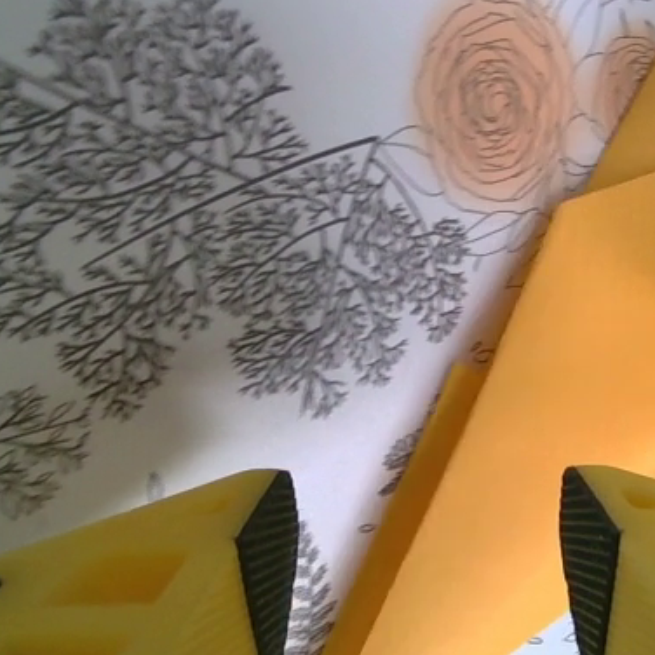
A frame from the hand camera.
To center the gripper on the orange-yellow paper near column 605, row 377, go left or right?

right

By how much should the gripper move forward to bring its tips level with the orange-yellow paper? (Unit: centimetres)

5.0

